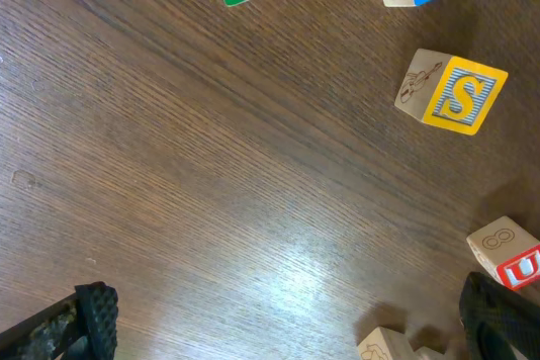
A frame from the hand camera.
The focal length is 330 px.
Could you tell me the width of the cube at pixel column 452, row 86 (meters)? 0.041 m
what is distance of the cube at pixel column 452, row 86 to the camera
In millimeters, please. 143 mm
